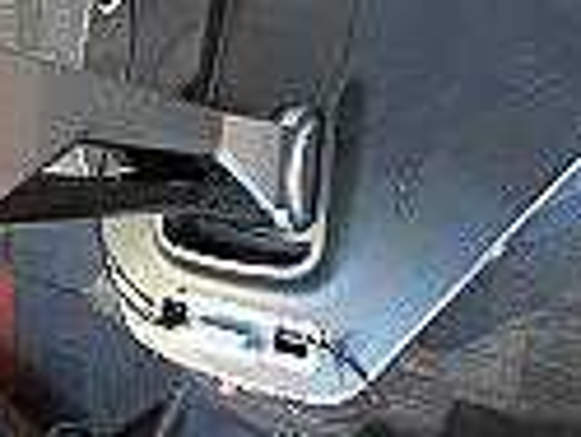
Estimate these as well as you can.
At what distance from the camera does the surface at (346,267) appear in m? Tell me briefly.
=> Depth: 0.434 m.
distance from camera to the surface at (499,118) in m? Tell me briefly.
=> About 0.392 m from the camera.
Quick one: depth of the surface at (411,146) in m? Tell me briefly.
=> Approximately 0.418 m.
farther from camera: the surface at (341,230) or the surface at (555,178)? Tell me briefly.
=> The surface at (341,230), I'd say.
